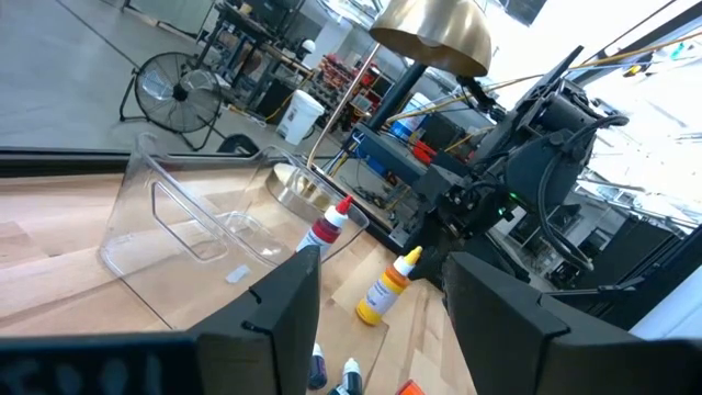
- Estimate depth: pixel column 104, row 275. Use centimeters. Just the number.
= 25.5
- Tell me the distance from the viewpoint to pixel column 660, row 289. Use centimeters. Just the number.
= 55.8
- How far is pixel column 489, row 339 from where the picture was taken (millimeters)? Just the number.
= 79
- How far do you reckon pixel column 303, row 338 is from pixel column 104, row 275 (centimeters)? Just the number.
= 24.7
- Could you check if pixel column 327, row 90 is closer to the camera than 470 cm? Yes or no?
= yes
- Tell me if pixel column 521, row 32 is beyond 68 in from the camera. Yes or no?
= yes
